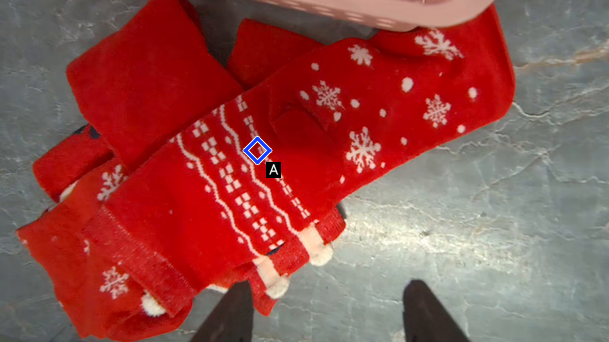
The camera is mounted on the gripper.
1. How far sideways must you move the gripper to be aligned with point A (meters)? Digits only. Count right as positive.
-0.035
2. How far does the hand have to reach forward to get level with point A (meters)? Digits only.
0.082
